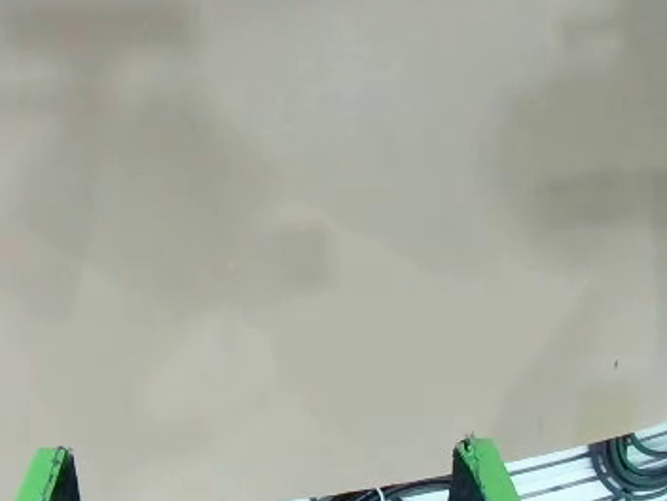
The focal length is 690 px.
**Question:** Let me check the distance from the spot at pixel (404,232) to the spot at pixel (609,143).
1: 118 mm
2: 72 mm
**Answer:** 1

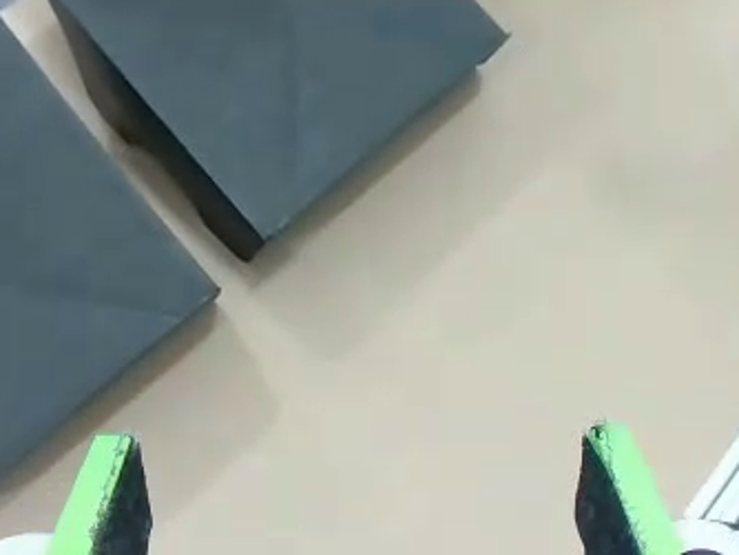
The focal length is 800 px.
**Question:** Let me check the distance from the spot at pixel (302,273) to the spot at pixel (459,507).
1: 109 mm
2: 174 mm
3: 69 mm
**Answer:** 2

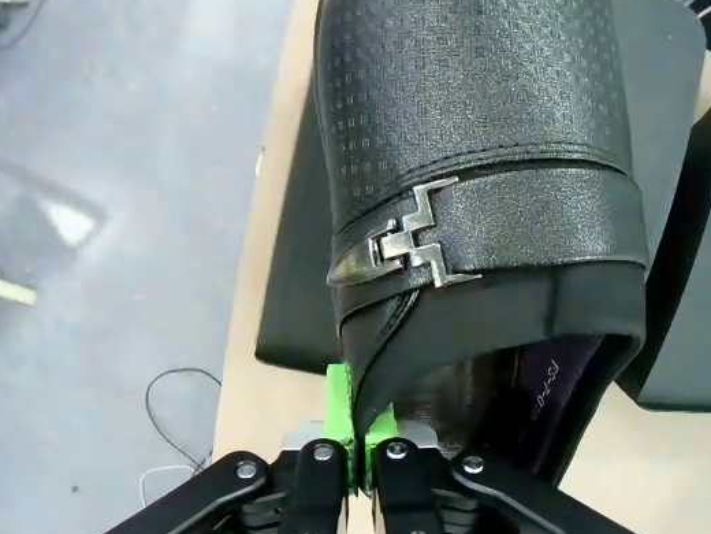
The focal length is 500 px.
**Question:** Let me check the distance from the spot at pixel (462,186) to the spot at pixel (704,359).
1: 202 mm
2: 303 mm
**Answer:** 2

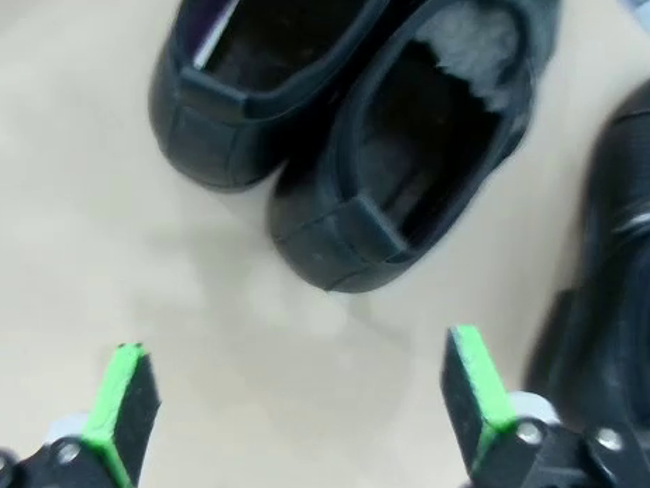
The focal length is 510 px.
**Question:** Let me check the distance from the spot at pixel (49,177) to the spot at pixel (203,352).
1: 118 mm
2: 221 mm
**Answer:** 1

